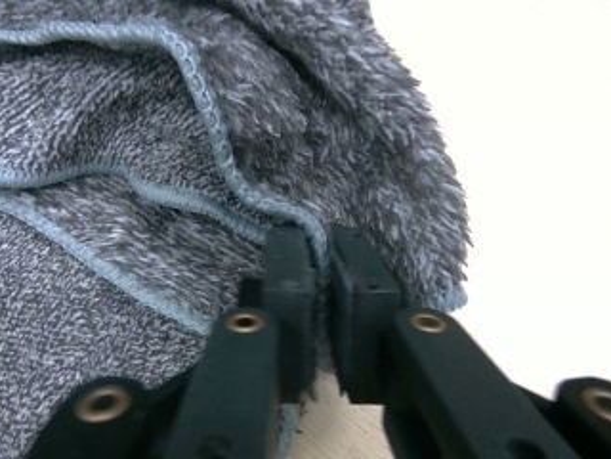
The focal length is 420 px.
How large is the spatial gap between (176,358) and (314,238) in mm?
43

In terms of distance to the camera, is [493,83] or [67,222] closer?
[67,222]

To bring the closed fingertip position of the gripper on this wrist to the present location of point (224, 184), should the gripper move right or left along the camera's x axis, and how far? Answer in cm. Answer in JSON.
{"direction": "left", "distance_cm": 2.4}

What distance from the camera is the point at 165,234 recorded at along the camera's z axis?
112 mm

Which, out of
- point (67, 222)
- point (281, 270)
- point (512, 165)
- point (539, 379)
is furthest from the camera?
point (512, 165)

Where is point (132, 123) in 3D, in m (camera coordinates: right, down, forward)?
(-0.053, -0.032, 0.122)

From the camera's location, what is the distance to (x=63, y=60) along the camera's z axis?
11.8cm

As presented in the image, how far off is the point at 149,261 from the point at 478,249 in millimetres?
106

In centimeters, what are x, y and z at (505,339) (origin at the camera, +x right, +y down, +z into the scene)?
(6.2, 3.4, 13.4)

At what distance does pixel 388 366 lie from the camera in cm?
7.7

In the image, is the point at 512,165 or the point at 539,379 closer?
the point at 539,379

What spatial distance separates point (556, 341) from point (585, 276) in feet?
0.09

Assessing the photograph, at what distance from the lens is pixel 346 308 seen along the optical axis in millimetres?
80

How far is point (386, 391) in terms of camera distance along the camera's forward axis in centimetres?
7.7

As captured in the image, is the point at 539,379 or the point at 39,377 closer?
the point at 39,377

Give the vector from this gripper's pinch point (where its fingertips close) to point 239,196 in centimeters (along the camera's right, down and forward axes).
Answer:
(-1.8, -1.5, -0.5)

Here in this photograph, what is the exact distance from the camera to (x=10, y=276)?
0.10 m

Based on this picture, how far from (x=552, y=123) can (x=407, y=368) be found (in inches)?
5.69

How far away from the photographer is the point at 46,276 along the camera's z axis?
103 mm

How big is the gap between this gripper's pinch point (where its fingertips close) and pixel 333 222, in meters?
0.01

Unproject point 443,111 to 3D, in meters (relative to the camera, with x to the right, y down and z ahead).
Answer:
(0.053, -0.046, 0.165)

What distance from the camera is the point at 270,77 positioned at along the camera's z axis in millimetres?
117

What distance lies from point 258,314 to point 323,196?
0.05 metres

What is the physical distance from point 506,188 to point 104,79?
13.9 cm

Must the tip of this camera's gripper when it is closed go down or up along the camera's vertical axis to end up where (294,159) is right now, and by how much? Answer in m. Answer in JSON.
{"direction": "up", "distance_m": 0.027}

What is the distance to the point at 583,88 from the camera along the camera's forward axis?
17.7 cm

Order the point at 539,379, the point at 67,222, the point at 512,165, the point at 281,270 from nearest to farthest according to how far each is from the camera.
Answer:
the point at 281,270 < the point at 67,222 < the point at 539,379 < the point at 512,165
